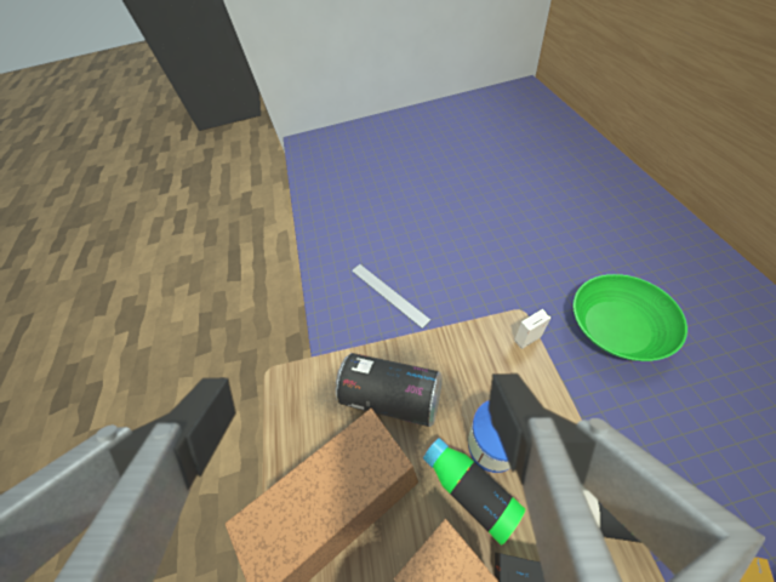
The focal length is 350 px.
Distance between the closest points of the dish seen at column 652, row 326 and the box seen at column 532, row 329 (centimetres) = 4
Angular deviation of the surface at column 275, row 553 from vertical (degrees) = 90
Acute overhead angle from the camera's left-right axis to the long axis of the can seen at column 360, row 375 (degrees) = 16
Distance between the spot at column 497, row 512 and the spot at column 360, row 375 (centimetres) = 20
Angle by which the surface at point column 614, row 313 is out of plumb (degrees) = 90
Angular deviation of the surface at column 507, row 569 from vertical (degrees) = 87
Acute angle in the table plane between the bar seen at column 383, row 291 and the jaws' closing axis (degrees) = 47
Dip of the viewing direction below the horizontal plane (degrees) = 54
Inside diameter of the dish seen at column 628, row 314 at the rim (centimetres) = 13
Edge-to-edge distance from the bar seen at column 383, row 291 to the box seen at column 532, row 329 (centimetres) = 12
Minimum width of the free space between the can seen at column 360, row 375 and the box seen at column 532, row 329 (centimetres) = 12
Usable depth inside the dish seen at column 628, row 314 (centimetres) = 3
